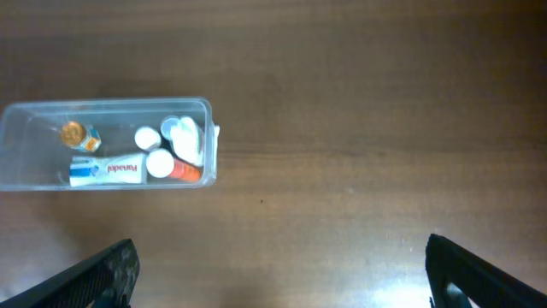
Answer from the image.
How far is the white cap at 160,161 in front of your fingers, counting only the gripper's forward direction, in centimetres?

The white cap at 160,161: 24.6 cm.

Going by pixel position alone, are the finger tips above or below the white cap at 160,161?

In the picture, the finger tips are below the white cap at 160,161.

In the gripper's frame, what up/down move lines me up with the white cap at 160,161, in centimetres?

Shift 8.6 cm down.

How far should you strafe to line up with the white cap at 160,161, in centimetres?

I'd say 14.4 cm left.

